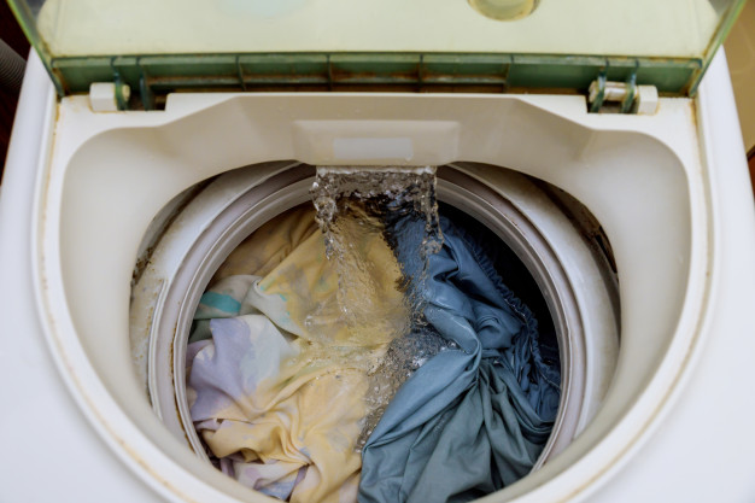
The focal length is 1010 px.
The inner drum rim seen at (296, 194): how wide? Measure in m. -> 0.340 m
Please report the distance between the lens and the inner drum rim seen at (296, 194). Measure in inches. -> 35.4 in
